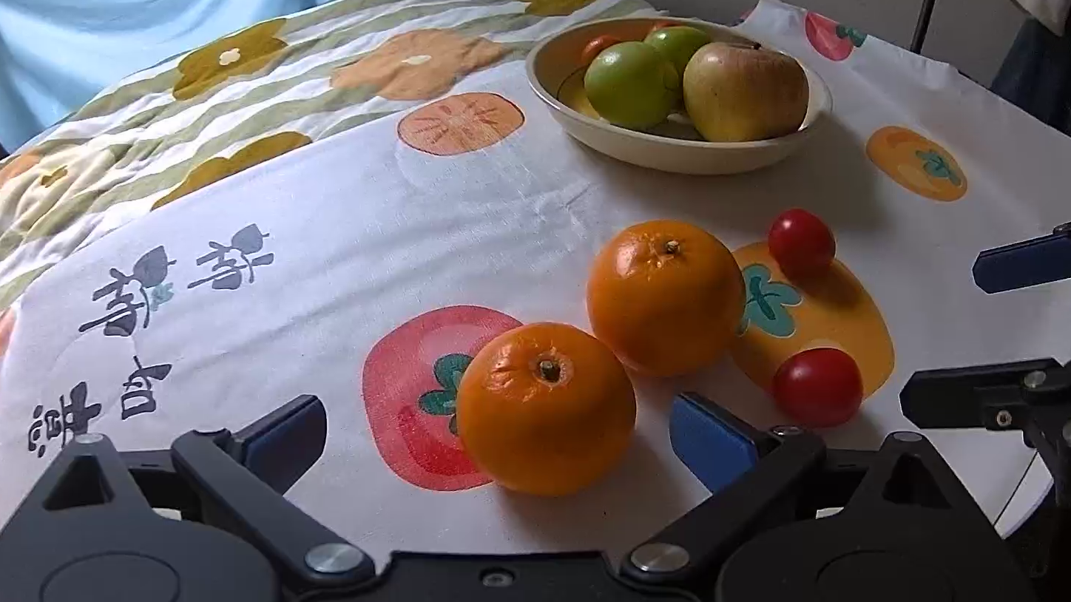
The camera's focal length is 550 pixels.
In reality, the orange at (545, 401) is 5.5 centimetres wide.
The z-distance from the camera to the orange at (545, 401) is 15.9 centimetres.
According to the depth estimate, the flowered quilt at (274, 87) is 88.1 centimetres from the camera.
